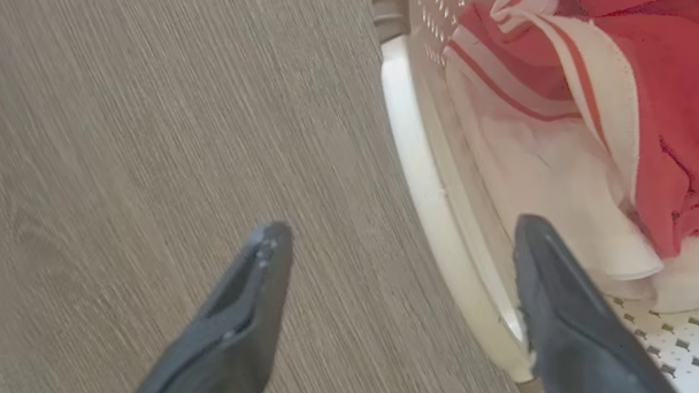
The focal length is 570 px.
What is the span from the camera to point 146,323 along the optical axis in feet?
1.245

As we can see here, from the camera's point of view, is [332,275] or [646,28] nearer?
[646,28]

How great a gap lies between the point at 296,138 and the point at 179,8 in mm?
102

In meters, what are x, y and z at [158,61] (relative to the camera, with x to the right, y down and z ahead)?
(-0.113, -0.081, 0.346)

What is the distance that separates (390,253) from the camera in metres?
0.345

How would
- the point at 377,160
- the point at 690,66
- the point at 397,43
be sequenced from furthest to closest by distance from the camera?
1. the point at 377,160
2. the point at 690,66
3. the point at 397,43

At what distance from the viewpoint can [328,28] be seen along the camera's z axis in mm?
325

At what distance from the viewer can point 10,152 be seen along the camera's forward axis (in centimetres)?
37.5

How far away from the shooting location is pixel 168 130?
1.157 ft

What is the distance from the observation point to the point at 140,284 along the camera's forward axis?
375 millimetres

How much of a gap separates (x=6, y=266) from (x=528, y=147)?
34.0cm

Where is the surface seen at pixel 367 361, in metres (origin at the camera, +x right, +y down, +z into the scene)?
(0.012, 0.102, 0.357)

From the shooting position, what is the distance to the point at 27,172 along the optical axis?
376 millimetres

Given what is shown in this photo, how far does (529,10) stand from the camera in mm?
225

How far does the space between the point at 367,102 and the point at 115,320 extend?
215 mm

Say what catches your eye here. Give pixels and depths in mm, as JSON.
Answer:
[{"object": "white handle", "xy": [422, 168], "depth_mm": 153}]

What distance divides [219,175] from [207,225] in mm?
33

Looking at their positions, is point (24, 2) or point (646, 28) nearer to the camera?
point (646, 28)
